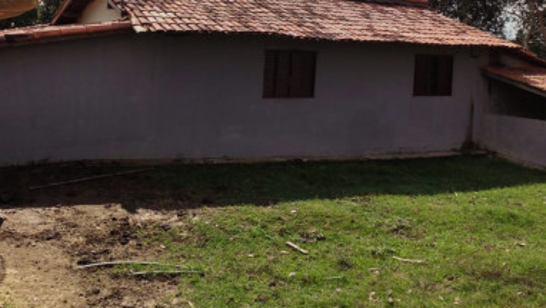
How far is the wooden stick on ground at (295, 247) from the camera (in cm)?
615.8
